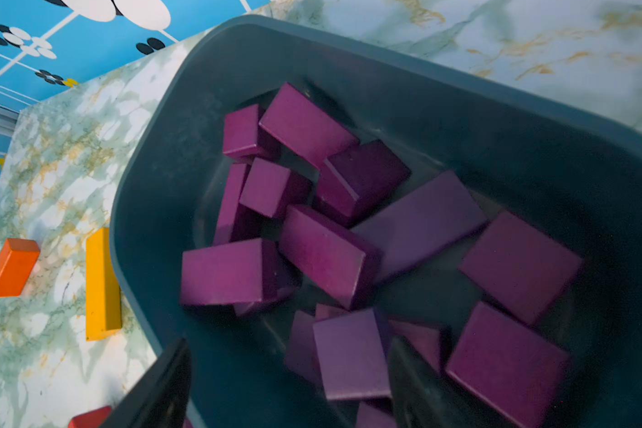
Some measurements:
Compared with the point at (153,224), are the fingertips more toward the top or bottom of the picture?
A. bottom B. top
A. bottom
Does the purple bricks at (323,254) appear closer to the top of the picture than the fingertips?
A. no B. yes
B. yes
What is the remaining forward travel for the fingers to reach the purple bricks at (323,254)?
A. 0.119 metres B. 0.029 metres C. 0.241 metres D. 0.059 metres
D. 0.059 metres
